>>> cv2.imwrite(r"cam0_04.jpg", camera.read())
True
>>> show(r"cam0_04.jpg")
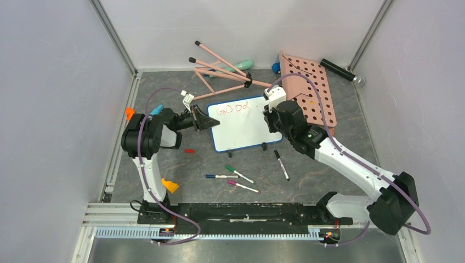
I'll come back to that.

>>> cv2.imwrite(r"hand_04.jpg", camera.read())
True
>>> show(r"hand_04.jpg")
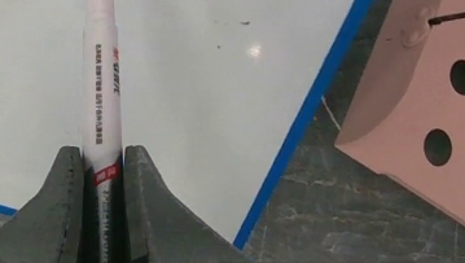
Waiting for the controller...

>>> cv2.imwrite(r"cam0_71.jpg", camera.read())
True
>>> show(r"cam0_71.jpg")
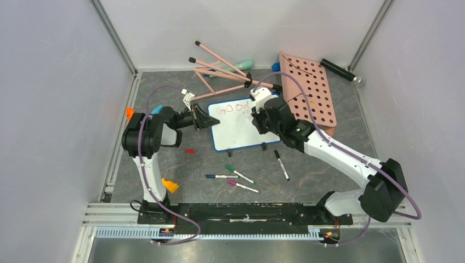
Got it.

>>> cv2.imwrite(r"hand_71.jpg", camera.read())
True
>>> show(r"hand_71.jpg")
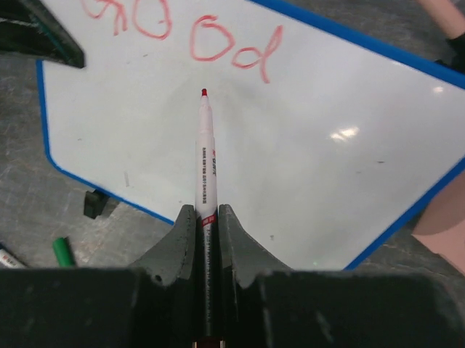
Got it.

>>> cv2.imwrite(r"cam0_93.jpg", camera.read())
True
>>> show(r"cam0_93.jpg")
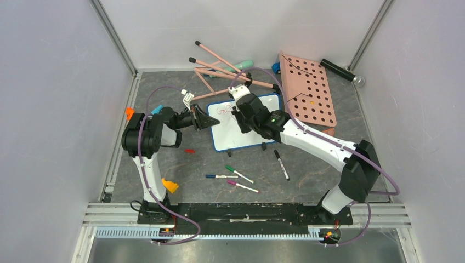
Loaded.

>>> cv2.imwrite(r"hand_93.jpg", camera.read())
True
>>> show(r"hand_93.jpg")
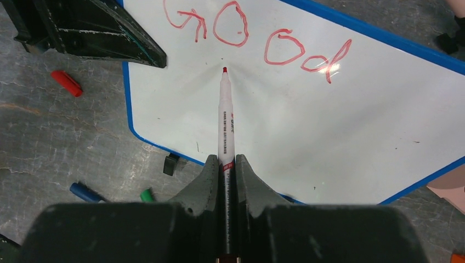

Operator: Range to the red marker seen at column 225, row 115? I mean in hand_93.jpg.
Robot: 15.3cm
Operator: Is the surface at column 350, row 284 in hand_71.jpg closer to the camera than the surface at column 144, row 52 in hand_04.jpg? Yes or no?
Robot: yes
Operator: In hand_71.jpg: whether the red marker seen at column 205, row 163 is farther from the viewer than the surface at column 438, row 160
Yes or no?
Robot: no
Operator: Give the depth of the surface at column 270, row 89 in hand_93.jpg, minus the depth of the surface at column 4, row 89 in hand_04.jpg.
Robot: -5.7cm
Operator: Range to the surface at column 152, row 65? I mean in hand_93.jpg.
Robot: 20.2cm
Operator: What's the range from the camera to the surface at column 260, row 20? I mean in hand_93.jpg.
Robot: 16.0cm
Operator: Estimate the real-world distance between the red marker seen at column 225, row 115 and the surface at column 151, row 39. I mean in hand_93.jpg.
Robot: 9.6cm
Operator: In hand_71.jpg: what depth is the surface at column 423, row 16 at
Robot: 37.0cm
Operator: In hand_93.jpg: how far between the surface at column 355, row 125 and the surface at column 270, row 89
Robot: 7.8cm
